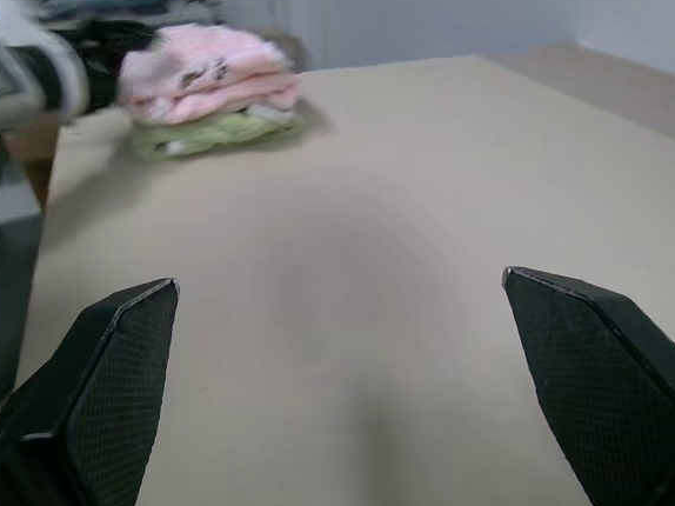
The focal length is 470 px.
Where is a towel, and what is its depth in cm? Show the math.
Location: (259, 124)
Opposite edges: (132, 145), (300, 118)
Apparent size = sqrt((300 - 132)^2 + (145 - 118)^2) = 170 px
Real size: about 17.4 cm
Distance from the camera = focal length * real size / apparent size = 470 * 17.4 / 170 = 48.1 cm
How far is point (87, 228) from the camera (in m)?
0.35
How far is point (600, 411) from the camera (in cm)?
7.0
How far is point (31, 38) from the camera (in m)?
0.34
